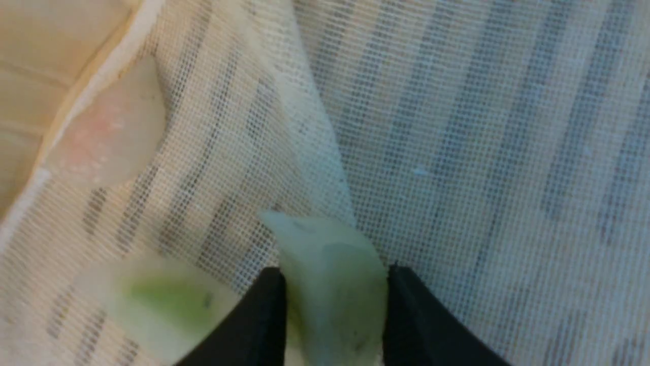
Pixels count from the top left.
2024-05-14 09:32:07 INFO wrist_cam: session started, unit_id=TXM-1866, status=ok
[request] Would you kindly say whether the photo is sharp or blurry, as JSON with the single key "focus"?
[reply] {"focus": "blurry"}
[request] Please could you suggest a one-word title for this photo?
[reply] Dumplings
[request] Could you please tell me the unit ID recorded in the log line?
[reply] TXM-1866
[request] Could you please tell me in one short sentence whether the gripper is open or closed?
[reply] The gripper is closed around an object.
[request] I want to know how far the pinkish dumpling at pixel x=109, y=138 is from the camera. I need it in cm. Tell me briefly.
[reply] Estimated at 12.8 cm.
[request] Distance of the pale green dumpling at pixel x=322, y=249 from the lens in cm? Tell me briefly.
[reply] About 11.5 cm from the camera.
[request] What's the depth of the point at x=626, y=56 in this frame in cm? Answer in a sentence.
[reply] That's 10.7 cm.
